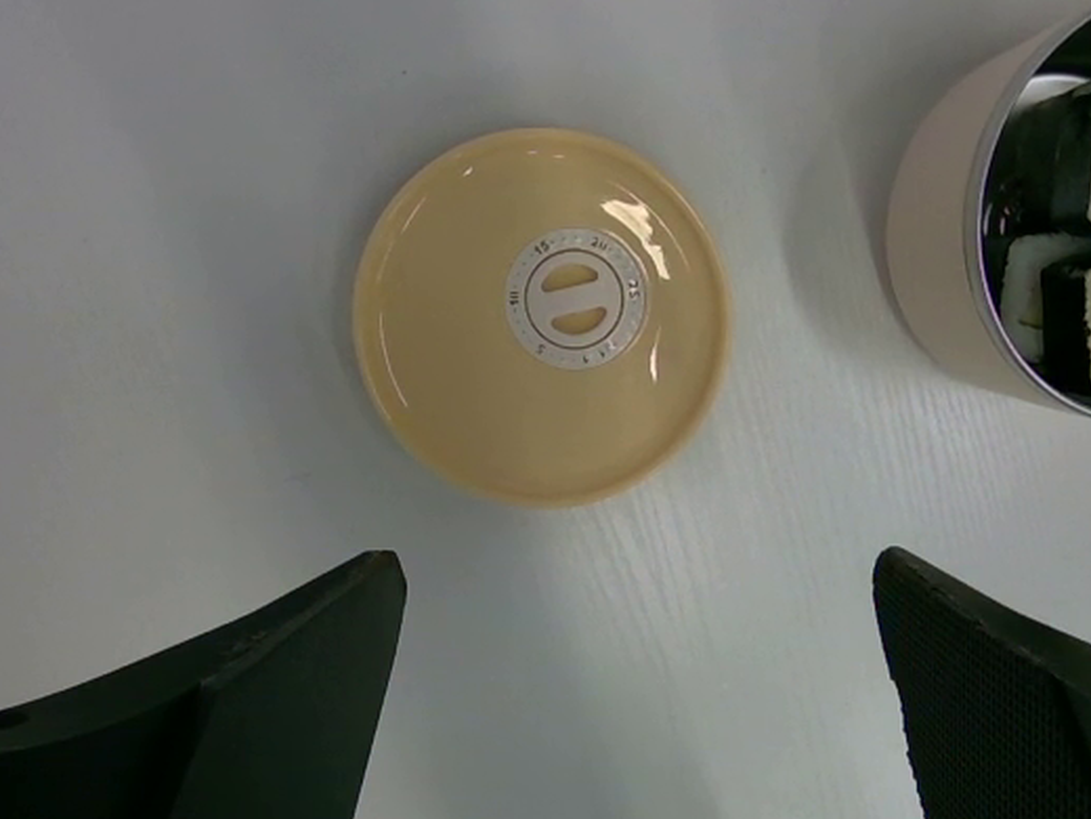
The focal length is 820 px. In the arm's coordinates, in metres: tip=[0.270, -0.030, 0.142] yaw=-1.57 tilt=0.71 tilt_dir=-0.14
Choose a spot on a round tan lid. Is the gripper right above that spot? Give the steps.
Round tan lid: pixel (542, 307)
Going straight down, the gripper lands at: (593, 463)
Offset right in the image ≈ -0.015 m
Offset up in the image ≈ 0.049 m
Image right, in the arm's axes = (cos(yaw), sin(yaw)) = (cos(-1.57), sin(-1.57)) = (0.001, -1.000)
Image up, in the arm's axes = (-sin(yaw), cos(yaw)) = (1.000, 0.001)
Move = offset right · image right + offset up · image up = -0.015 · (0.001, -1.000) + 0.049 · (1.000, 0.001) = (0.049, 0.015) m
Target = tip + move = (0.270, -0.030) + (0.049, 0.015) = (0.319, -0.015) m
Distance to move = √(0.049² + 0.015²) = 0.051 m
Lined up (within 0.02 m)? 0.051 ≥ 0.02, so no
